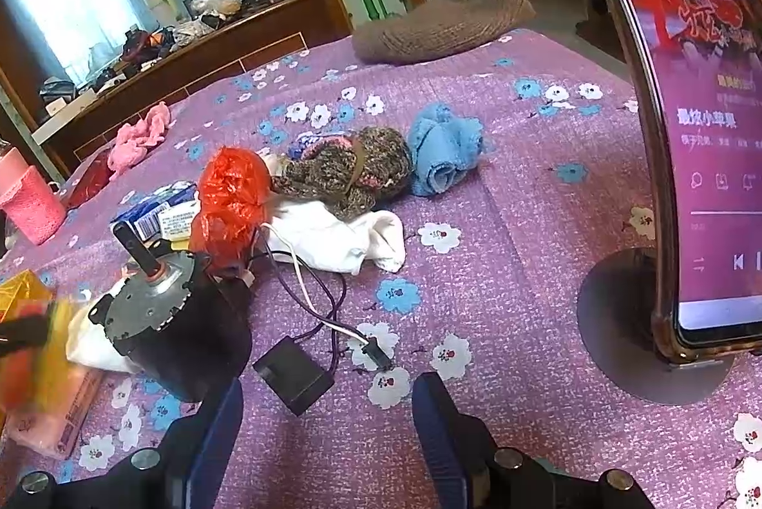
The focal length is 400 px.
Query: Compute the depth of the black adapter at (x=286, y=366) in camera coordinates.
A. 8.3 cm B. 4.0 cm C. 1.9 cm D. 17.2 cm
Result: D
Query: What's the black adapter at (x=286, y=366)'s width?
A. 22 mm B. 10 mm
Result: A
